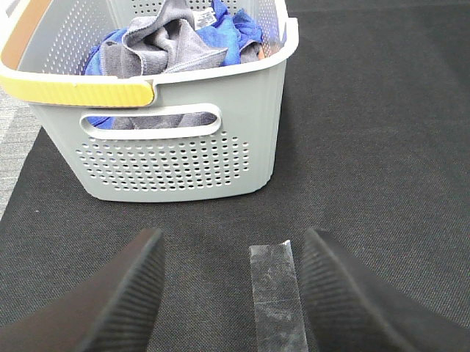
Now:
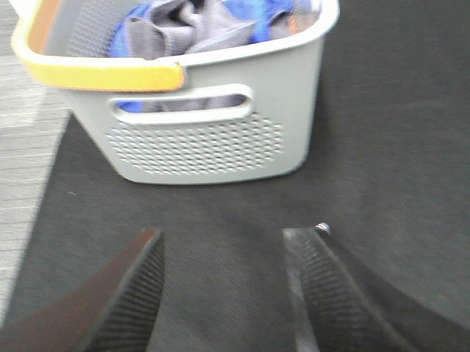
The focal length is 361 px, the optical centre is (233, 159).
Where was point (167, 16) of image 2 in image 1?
[143, 41]
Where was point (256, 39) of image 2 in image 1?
[226, 65]
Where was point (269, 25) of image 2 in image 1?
[240, 53]
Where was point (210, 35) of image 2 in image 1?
[183, 60]
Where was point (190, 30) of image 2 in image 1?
[164, 54]
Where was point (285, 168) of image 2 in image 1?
[251, 187]
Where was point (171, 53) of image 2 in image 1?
[145, 74]
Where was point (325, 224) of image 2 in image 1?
[290, 241]
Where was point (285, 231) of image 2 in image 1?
[250, 248]
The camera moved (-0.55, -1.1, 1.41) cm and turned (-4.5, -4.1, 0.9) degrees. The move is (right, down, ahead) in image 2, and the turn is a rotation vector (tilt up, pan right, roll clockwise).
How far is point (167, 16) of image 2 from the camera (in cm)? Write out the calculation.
Same point in image 1: (143, 41)
Lens distortion: small
With the camera's turn undone = (143, 41) rotated by (4.5, 4.1, -0.9) degrees = (166, 12)
Shift in y = 12 - 16 = -4 px, too small to triangulate
Depth by eye ≈ 38.3 cm
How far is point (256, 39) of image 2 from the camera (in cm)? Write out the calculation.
Same point in image 1: (226, 65)
Lens distortion: small
With the camera's turn undone = (226, 65) rotated by (4.5, 4.1, -0.9) degrees = (250, 34)
Shift in x = 250 - 256 = -6 px, too small to triangulate
Depth by eye ≈ 45.6 cm
